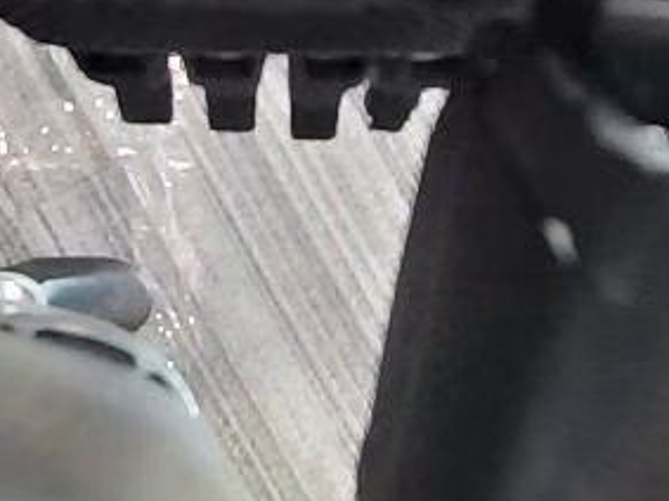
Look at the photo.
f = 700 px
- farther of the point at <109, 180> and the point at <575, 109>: The point at <109, 180>
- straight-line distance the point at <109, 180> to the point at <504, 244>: 55.2 cm
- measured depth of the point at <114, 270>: 56.5 cm
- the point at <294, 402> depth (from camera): 63.3 cm
